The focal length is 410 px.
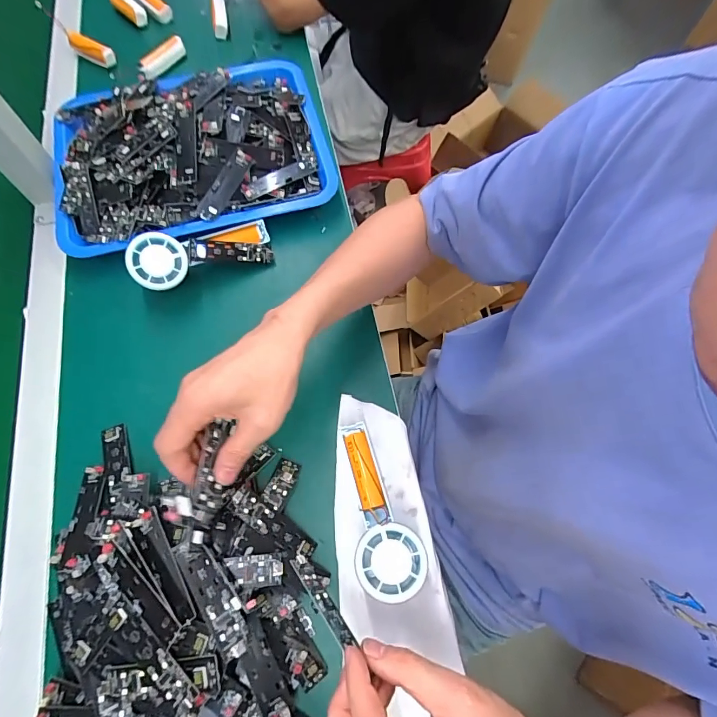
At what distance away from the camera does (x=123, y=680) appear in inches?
12.01

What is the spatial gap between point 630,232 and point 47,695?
0.546 meters

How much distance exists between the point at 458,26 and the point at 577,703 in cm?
153.8

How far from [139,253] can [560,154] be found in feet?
1.271

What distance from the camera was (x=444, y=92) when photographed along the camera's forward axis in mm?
901

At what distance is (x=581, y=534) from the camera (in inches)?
12.45

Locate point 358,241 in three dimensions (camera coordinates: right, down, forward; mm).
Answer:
(0, -108, 379)

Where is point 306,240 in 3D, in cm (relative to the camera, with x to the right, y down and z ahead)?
(-6.4, -14.6, 50.9)

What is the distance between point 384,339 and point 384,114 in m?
0.486

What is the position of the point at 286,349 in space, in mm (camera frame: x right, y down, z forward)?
(-55, -7, 314)

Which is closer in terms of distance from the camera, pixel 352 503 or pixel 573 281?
pixel 573 281

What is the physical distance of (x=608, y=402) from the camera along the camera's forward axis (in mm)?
252

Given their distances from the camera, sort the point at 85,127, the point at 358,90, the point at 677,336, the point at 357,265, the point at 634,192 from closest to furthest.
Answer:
the point at 677,336 → the point at 634,192 → the point at 357,265 → the point at 85,127 → the point at 358,90

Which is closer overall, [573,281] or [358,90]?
[573,281]

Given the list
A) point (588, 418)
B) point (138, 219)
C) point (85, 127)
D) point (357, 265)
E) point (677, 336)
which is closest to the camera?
point (677, 336)

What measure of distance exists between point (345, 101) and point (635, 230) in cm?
77.1

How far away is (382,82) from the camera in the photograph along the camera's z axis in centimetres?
81.6

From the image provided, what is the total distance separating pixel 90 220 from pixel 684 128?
55.1 centimetres

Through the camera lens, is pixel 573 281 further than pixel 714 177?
Yes

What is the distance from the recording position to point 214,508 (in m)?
0.314

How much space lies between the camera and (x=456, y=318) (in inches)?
35.75

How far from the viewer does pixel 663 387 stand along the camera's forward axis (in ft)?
0.708

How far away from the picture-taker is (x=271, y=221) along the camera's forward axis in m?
0.487
